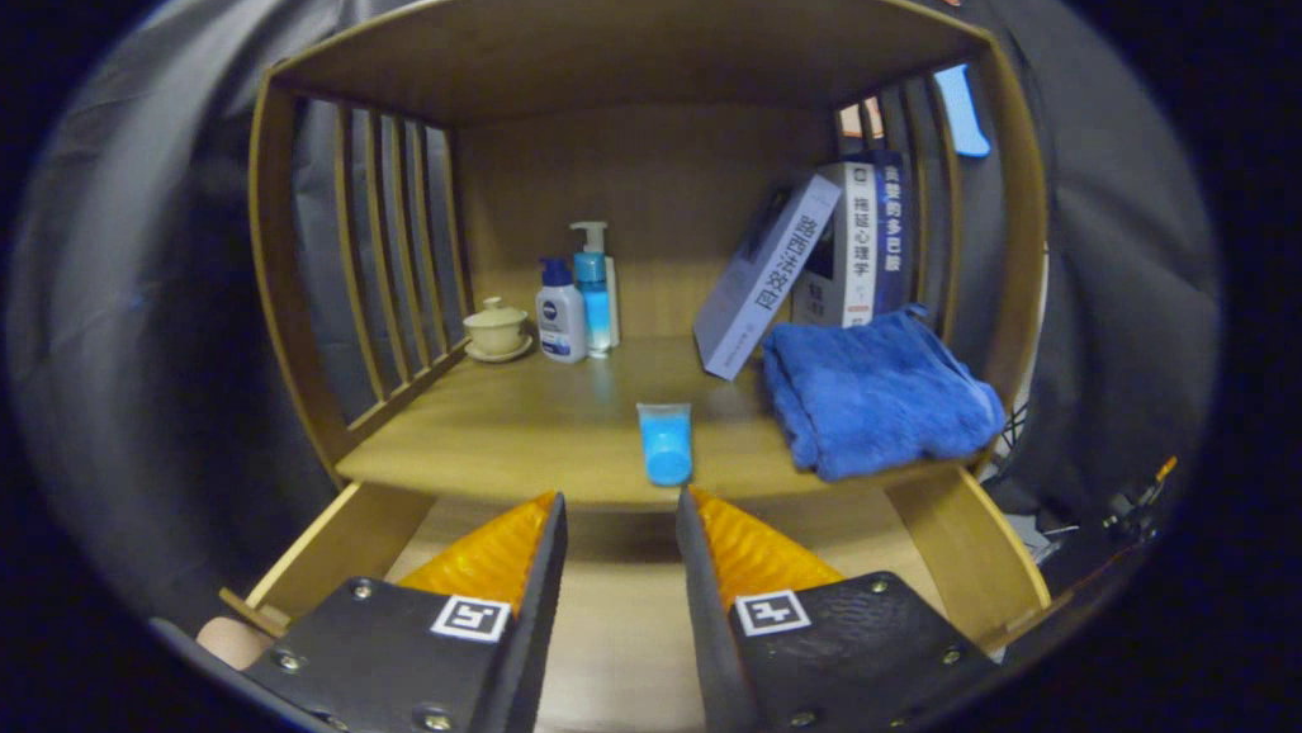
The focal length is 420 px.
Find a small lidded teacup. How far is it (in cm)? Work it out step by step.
Location: (497, 329)
Opposite edges: (466, 336), (529, 323)
Size in the image = sqrt((529 - 466)**2 + (336 - 323)**2) = 64 px
Physical size ~ 8.3 cm
Distance from the camera = focal length * physical size / size in the image = 420 * 8.3 / 64 = 54.5 cm
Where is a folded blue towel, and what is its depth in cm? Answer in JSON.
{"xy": [875, 398], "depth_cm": 24.3}
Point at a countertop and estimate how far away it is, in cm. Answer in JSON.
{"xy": [514, 436], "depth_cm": 34.1}
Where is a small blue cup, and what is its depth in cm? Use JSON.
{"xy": [666, 443], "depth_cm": 26.3}
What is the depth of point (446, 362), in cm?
49.6
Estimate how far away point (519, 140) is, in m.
0.504
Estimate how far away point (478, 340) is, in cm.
50.6
